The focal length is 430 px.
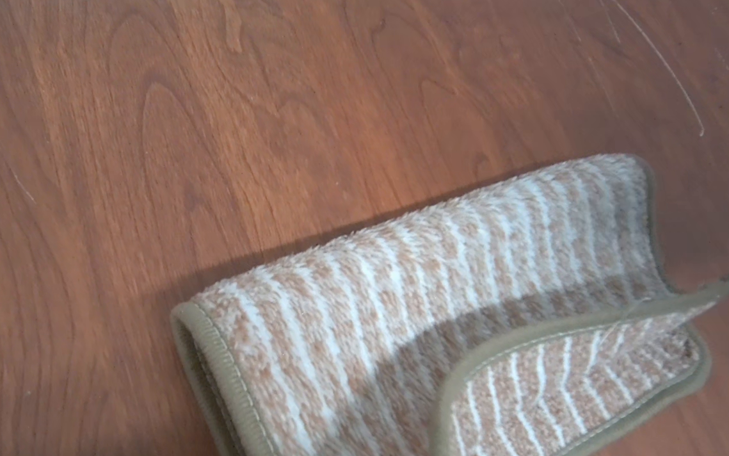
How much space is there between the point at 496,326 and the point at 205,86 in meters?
0.158

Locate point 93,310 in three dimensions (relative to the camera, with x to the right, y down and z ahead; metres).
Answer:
(-0.094, 0.026, 0.132)

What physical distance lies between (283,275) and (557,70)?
0.782 feet

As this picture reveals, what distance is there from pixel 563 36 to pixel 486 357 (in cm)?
24.2

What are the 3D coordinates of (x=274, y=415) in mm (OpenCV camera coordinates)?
(-26, 52, 119)

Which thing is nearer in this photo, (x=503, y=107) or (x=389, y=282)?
(x=389, y=282)

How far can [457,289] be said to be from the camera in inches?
7.19

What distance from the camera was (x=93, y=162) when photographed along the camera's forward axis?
6.12 inches

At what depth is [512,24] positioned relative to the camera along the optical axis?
12.25 inches

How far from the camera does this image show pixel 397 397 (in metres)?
0.148

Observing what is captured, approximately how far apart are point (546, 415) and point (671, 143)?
0.218m

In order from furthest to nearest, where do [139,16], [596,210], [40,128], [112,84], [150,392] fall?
1. [596,210]
2. [139,16]
3. [112,84]
4. [40,128]
5. [150,392]

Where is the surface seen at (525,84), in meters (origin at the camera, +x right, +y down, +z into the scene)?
(0.088, -0.075, 0.291)

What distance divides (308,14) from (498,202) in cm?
13.2

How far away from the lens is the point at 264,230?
17.5cm

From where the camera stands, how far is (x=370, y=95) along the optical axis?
234mm

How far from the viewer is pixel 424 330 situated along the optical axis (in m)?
0.167

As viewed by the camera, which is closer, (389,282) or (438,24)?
(389,282)

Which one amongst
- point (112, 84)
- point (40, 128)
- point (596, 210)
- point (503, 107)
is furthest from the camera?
point (503, 107)

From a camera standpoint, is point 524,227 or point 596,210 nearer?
point 524,227

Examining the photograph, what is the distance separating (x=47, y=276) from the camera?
13.0 cm

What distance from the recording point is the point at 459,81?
267mm

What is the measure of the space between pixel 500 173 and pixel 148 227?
0.178 meters
